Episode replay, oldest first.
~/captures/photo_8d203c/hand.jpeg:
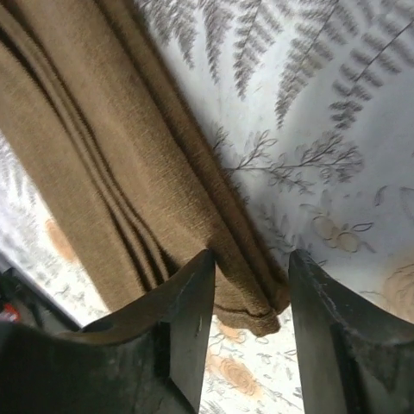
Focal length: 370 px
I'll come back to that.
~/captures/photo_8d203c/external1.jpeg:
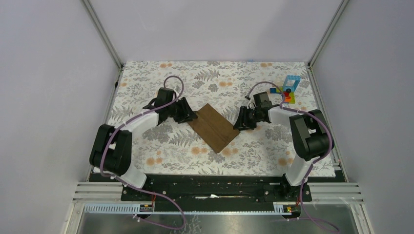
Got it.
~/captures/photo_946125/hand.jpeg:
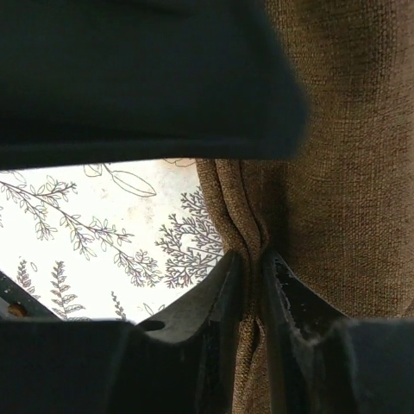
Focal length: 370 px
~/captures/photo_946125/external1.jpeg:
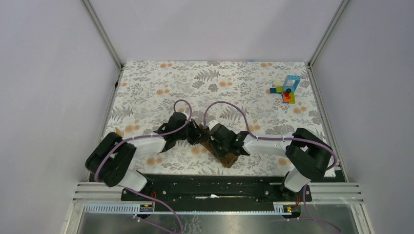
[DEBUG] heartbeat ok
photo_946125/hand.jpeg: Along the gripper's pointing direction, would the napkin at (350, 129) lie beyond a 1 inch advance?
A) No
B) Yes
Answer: A
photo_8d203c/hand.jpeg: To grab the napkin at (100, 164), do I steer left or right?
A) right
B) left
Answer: B
